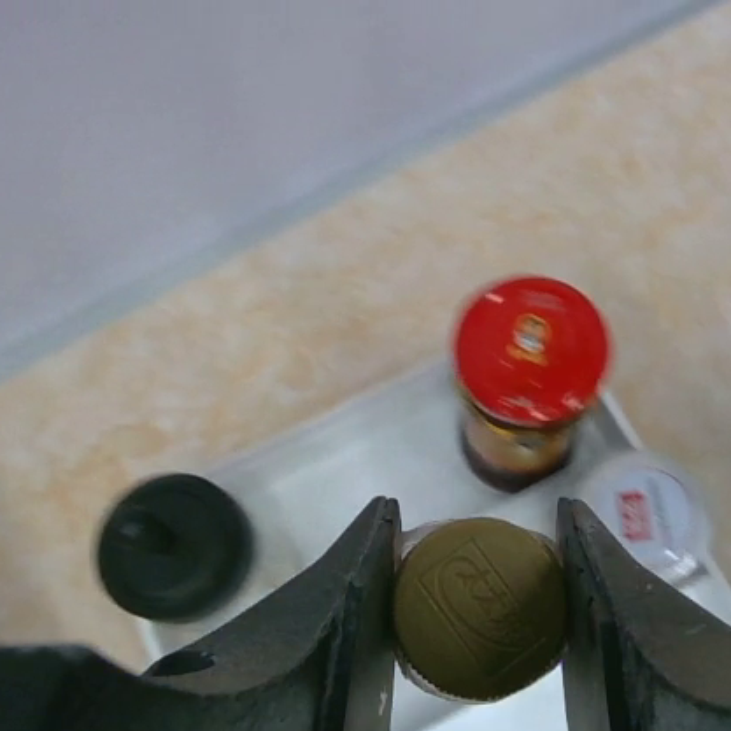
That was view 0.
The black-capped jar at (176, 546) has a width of 60 mm.
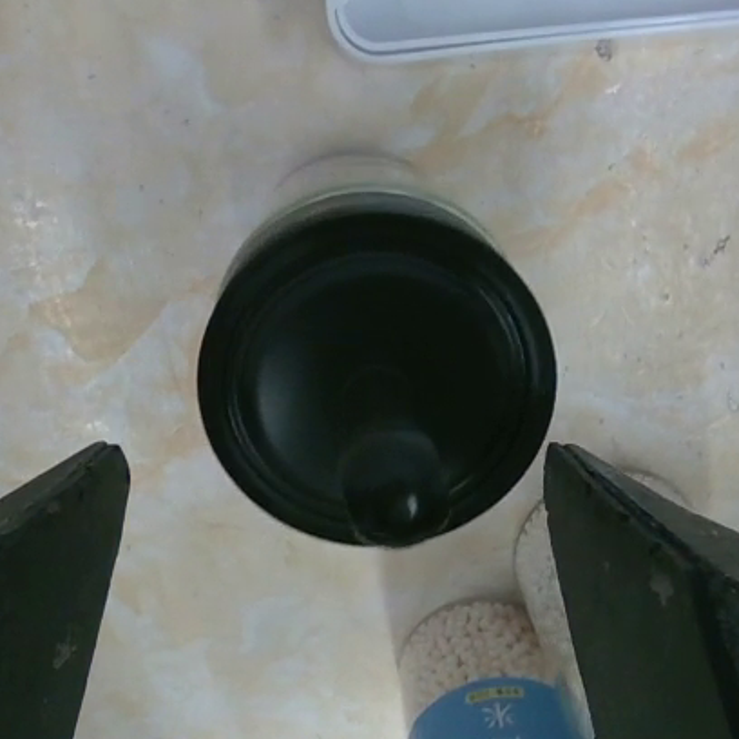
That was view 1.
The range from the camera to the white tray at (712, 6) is 213 mm.
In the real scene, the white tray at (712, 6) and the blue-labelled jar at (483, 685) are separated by 207 mm, point to point.
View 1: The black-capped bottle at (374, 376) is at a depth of 127 mm.
